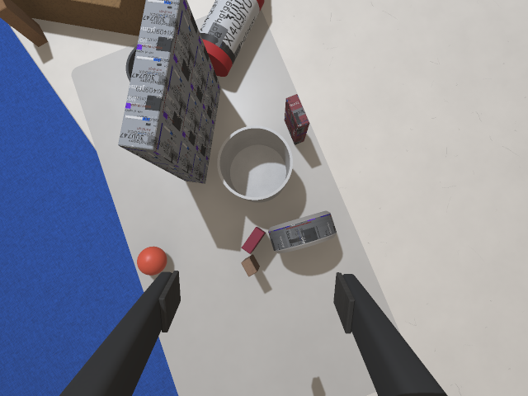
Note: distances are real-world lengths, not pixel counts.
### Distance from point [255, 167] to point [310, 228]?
About 13.7 cm

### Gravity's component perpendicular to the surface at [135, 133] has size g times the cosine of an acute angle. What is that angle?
About 0°

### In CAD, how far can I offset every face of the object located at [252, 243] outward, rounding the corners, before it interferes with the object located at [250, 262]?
About 0.4 cm

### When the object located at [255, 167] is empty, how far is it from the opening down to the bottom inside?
About 6.5 cm

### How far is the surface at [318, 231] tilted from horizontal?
About 23°

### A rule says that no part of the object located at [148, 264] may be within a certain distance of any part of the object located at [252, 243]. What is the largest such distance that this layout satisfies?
About 11.1 cm

